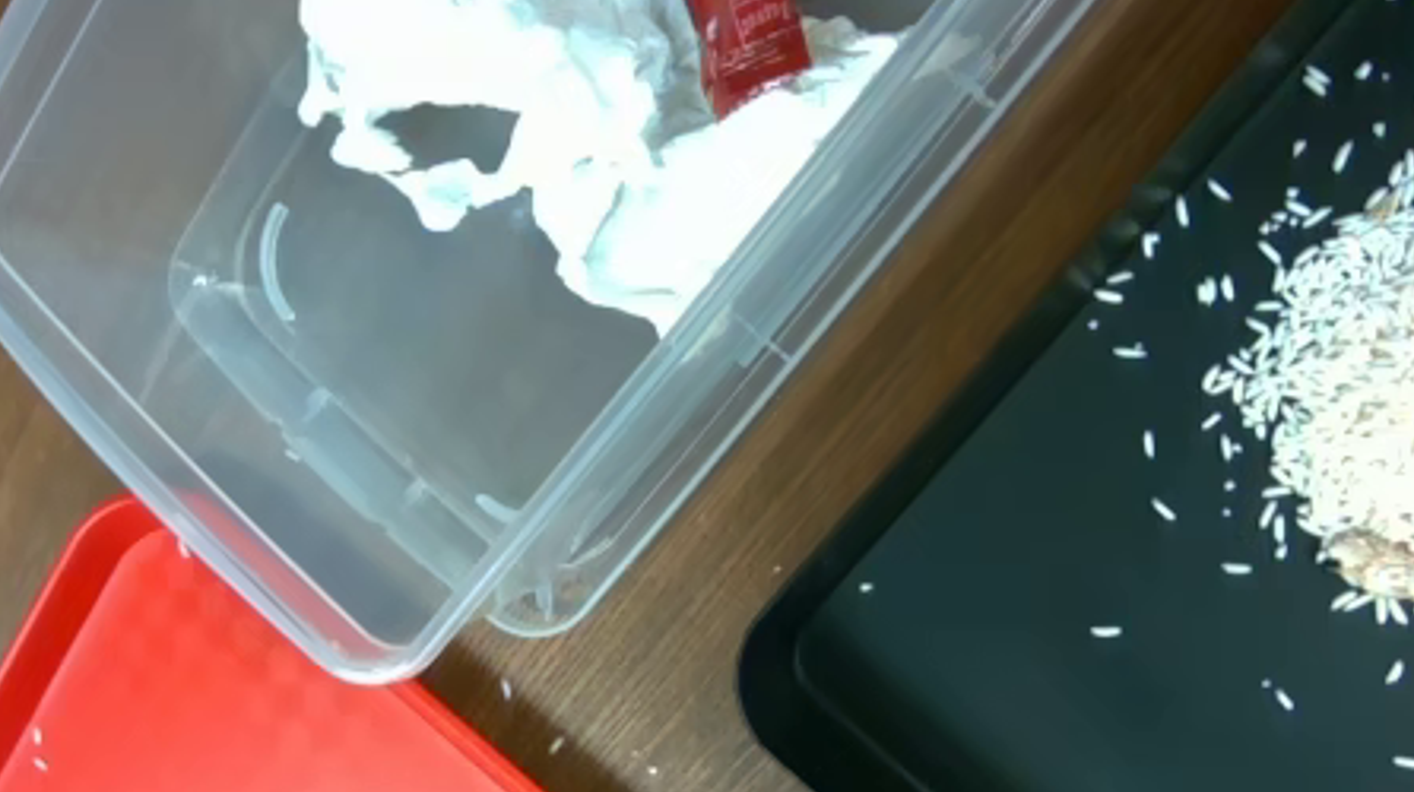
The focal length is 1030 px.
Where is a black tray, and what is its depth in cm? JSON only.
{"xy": [1028, 749], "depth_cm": 27.9}
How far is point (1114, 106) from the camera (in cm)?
26.5
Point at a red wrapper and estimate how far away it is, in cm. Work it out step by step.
Position in the image: (762, 52)
Opposite edges: (703, 35), (798, 13)
Span in pixels = sqrt((798 - 703)^2 + (35 - 13)^2) = 98 px
Real span ≈ 2.5 cm
Distance = focal length * real span / span in pixels = 1030 * 2.5 / 98 = 26.3 cm
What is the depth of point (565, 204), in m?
0.292
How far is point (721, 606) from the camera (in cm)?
30.4
